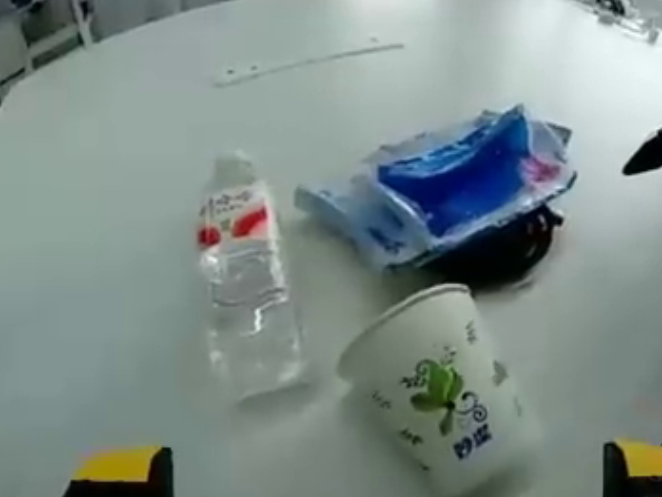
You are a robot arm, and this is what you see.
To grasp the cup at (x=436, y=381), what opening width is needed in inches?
Around 2.3 inches

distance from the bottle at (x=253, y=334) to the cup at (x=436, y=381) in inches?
Around 3.8 inches

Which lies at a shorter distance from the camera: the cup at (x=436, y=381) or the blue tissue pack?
The cup

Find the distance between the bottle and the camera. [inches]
Around 7.7 inches

